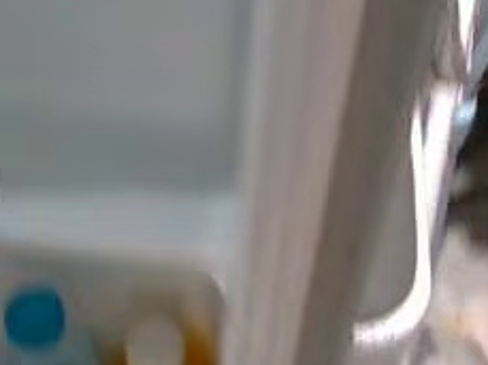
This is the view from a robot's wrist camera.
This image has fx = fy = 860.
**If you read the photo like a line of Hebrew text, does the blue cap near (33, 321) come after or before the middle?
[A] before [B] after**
[B] after

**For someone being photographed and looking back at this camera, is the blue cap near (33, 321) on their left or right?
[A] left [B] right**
[B] right

